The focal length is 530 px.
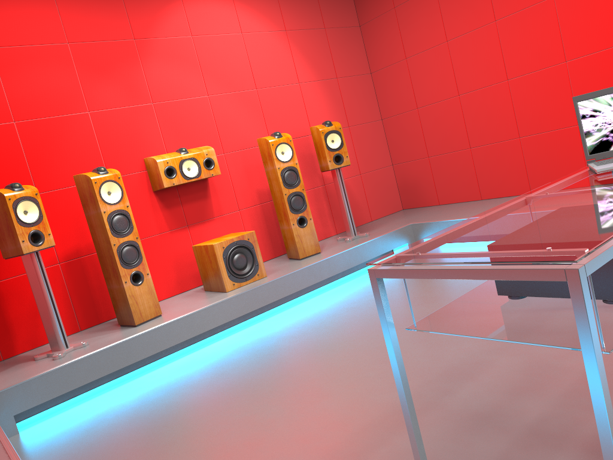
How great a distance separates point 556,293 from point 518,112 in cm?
359

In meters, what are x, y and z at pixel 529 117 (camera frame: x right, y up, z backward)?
(1.87, 0.95, -4.46)

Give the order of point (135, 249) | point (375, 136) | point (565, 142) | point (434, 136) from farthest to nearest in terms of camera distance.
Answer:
1. point (375, 136)
2. point (434, 136)
3. point (565, 142)
4. point (135, 249)

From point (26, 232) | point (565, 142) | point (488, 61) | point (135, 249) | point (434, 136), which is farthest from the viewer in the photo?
point (434, 136)

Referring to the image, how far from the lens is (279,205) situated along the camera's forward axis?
4377 millimetres

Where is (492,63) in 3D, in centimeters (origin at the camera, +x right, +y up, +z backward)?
(161, 143, -459)

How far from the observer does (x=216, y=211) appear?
4.45 meters

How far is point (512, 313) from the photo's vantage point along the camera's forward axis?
1.36m

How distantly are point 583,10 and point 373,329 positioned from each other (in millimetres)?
2913

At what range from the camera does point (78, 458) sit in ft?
7.57

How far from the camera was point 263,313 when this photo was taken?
13.0 ft

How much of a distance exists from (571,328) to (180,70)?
3852 millimetres

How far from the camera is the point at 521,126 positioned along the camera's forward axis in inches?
179

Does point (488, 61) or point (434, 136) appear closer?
point (488, 61)

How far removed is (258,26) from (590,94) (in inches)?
134

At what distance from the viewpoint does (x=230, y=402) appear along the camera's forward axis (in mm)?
2491

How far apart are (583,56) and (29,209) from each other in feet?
13.2

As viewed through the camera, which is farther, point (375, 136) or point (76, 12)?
point (375, 136)

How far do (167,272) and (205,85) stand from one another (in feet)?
5.21

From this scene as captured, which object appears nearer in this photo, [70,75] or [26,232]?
[26,232]

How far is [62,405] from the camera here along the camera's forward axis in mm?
3062

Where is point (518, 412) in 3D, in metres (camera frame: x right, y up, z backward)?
(0.71, -0.61, -1.78)

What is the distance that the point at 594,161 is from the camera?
2078 mm
